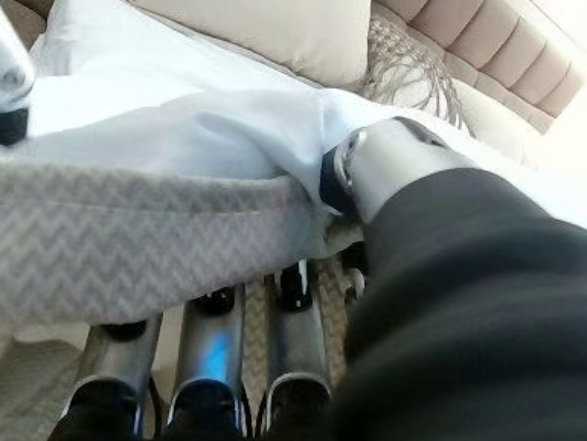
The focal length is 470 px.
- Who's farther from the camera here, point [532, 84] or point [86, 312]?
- point [532, 84]
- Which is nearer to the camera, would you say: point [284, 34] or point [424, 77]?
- point [284, 34]
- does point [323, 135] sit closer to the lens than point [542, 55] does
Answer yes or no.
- yes
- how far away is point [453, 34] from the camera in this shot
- 57.0 in
